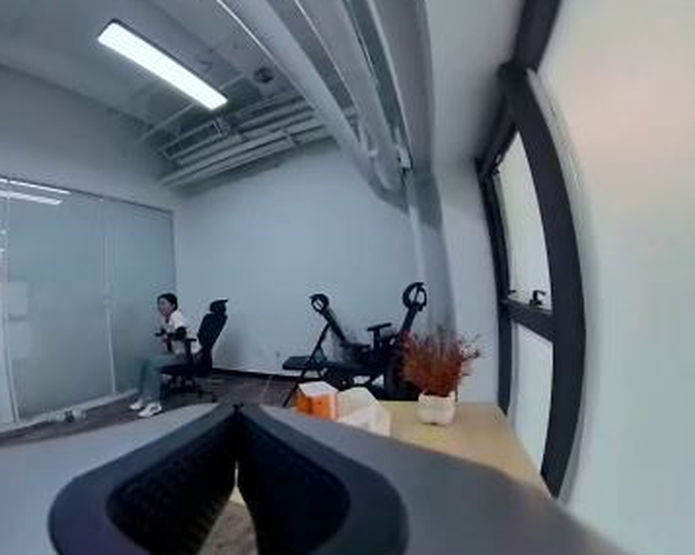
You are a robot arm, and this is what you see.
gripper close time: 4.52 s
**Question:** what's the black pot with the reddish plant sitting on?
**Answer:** The pot is white, and it's on a wooden table.

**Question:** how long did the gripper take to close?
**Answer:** The gripper took 4.52 s to close.

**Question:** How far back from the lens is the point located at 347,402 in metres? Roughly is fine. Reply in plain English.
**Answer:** Approximately 0.8 metres.

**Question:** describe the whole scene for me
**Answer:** It's a wide, distorted view of a room with exposed ceiling pipes, a bright ceiling light and glass panels on the left. Someone sits in a black office chair near the glass, and more black chairs or similar furniture stand by the back wall. Dark gripper fingers fill the foreground, with a wooden table holding a potted plant and an orange and white item behind them.

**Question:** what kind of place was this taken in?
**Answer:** It looks like an indoor office-type room with exposed ceiling pipes.

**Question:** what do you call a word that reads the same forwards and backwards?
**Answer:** It's called a palindrome.

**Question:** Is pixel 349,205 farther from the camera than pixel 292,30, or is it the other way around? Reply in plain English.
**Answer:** Pixel 349,205 is the farther one.

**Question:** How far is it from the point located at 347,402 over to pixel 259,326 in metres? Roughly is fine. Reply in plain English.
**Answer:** Roughly 2.8 metres in a straight line.

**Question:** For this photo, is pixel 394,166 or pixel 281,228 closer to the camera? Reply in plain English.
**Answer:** Pixel 394,166 is nearer.

